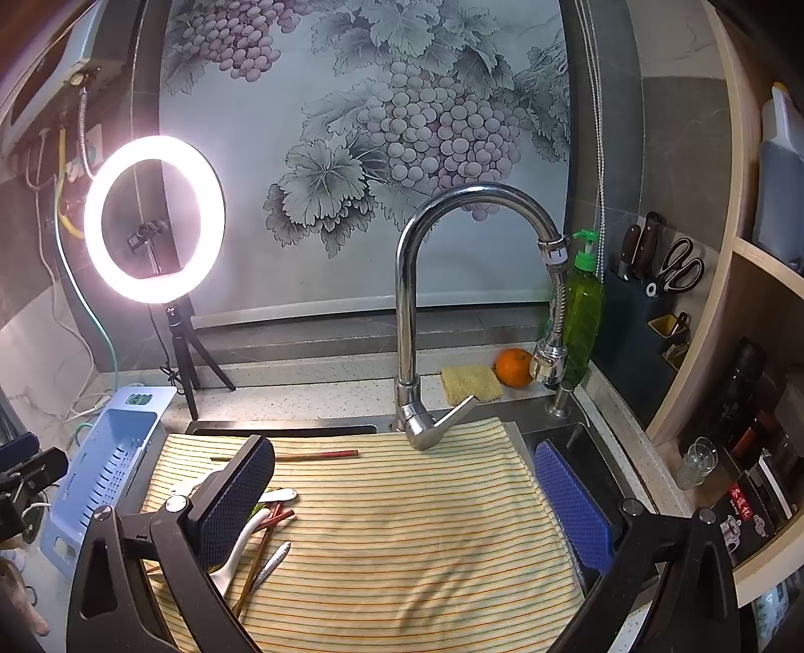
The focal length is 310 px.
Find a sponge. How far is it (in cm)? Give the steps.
Position in the image: (467, 379)
Edge pixels: (444, 386), (498, 381)
Span in pixels = sqrt((498 - 444)^2 + (386 - 381)^2) = 54 px
True span ≈ 9.5 cm
Distance = focal length * true span / span in pixels = 310 * 9.5 / 54 = 54.5 cm
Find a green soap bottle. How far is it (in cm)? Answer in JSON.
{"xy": [584, 289], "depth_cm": 42.3}
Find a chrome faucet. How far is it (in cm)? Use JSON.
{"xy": [414, 420], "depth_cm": 39.1}
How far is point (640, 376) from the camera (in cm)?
39.4
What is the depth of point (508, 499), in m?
0.32
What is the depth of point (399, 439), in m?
0.41
